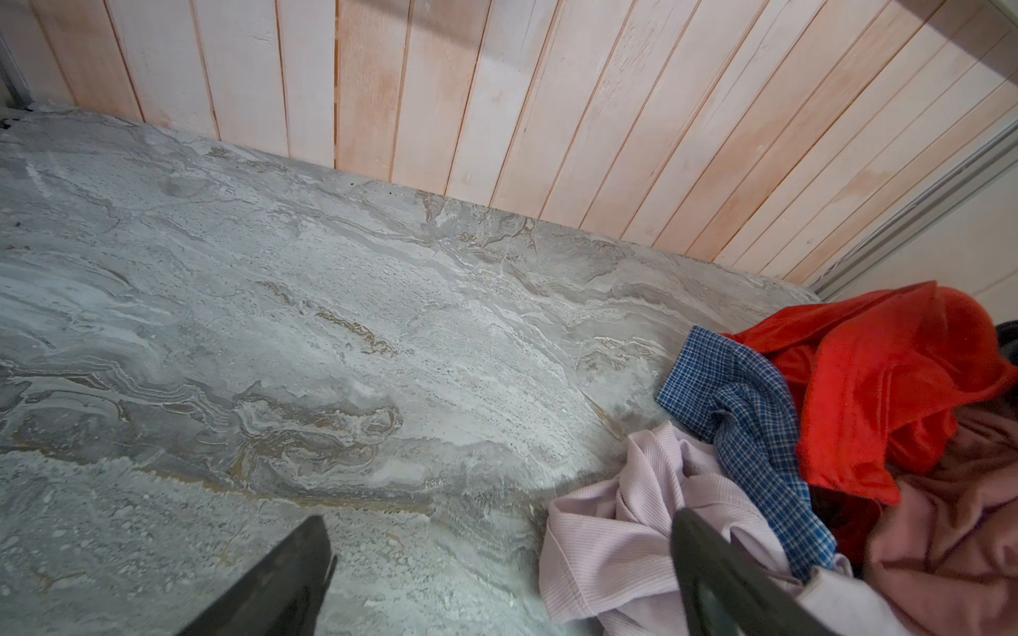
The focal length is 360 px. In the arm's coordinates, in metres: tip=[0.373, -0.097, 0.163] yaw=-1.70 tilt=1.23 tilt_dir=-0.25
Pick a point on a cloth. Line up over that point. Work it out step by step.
Cloth: pixel (722, 394)
Spot straight below the gripper: (412, 610)
Error right in the picture ≈ 0.237 m
Error up in the picture ≈ 0.140 m
Picture right, in the arm's axes = (cos(yaw), sin(yaw)) = (cos(-1.70), sin(-1.70)) = (-0.129, -0.992)
Picture up, in the arm's axes = (-sin(yaw), cos(yaw)) = (0.992, -0.129)
Move = error right * picture right + error up * picture up = 0.237 * (-0.129, -0.992) + 0.140 * (0.992, -0.129) = (0.108, -0.253) m
Goal = tip + move = (0.373, -0.097) + (0.108, -0.253) = (0.481, -0.350) m
Length of the move = sqrt(0.108^2 + (-0.253)^2) = 0.275 m
Lined up before the move (within 0.02 m)? 0.275 >= 0.02, so no
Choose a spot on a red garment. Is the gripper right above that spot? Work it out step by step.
Red garment: pixel (882, 359)
Spot straight below the gripper: (412, 610)
Error right in the picture ≈ 0.290 m
Error up in the picture ≈ 0.125 m
Picture right, in the arm's axes = (cos(yaw), sin(yaw)) = (cos(-1.70), sin(-1.70)) = (-0.129, -0.992)
Picture up, in the arm's axes = (-sin(yaw), cos(yaw)) = (0.992, -0.129)
Move = error right * picture right + error up * picture up = 0.290 * (-0.129, -0.992) + 0.125 * (0.992, -0.129) = (0.087, -0.304) m
Goal = tip + move = (0.373, -0.097) + (0.087, -0.304) = (0.460, -0.401) m
Length of the move = sqrt(0.087^2 + (-0.304)^2) = 0.316 m
Lined up (within 0.02 m)? 0.316 >= 0.02, so no
